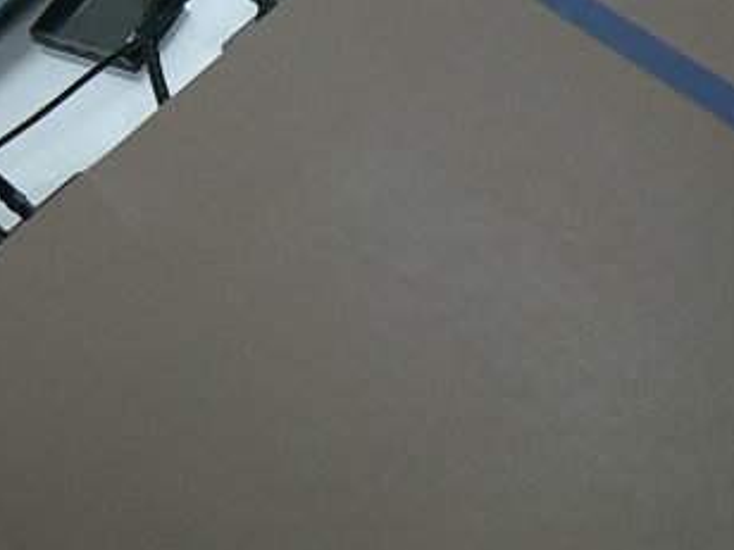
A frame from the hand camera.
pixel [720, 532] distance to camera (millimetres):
226
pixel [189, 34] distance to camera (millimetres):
542
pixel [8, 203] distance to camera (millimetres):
443
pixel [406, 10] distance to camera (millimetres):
342
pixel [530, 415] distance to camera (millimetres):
257
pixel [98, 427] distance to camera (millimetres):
304
